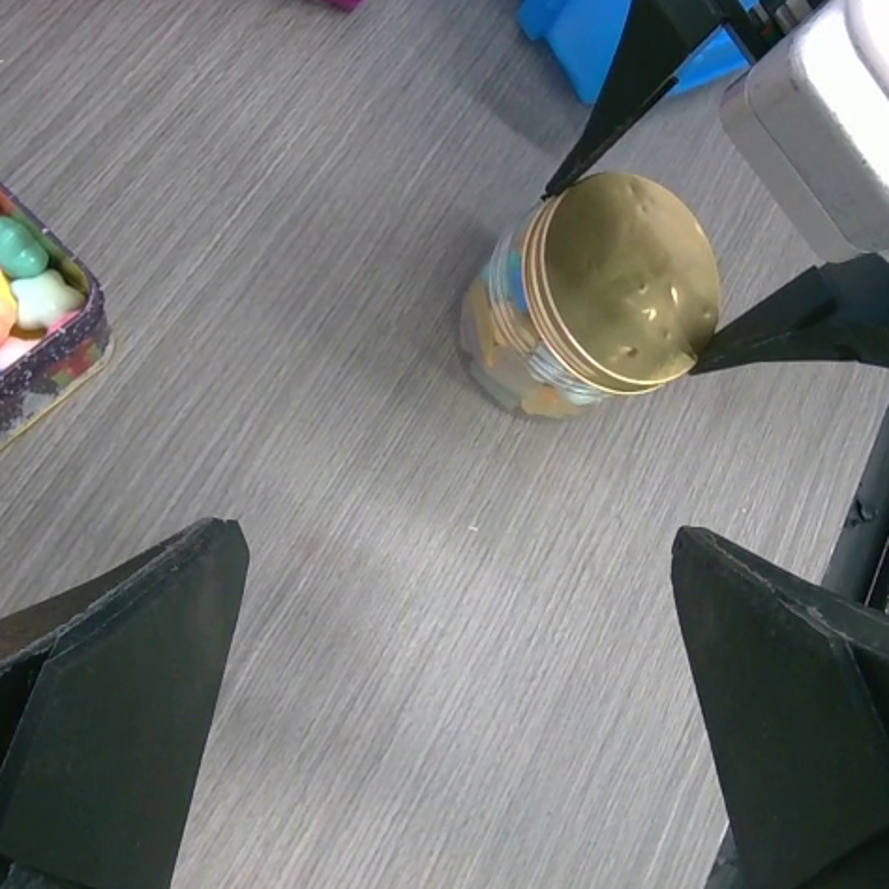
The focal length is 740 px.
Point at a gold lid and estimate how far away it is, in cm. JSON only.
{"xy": [627, 267], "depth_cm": 26.9}
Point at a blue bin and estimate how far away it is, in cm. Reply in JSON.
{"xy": [580, 27], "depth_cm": 34.7}
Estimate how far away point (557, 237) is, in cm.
26.3
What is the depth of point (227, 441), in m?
0.290
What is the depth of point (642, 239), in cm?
27.2
